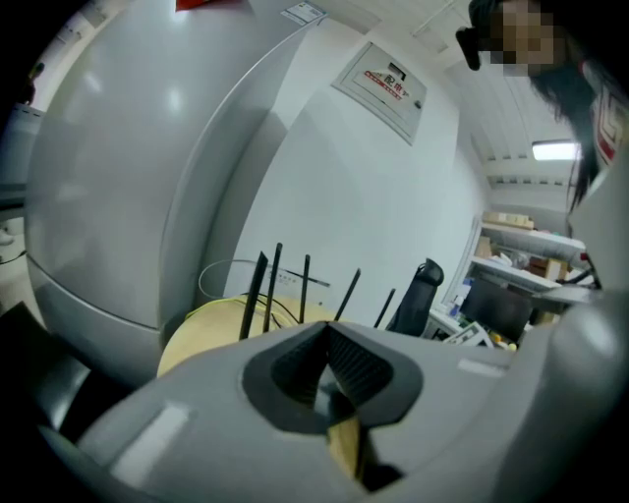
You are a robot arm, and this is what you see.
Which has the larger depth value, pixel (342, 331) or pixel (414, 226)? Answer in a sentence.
Looking at pixel (342, 331) and pixel (414, 226), the one further back is pixel (414, 226).
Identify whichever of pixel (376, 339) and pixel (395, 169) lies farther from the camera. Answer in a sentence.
Comparing pixel (376, 339) with pixel (395, 169), the object at greater depth is pixel (395, 169).
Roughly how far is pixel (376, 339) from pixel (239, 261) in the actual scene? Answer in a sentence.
The direct distance between pixel (376, 339) and pixel (239, 261) works out to 53.4 centimeters.
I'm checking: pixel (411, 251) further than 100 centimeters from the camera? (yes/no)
No
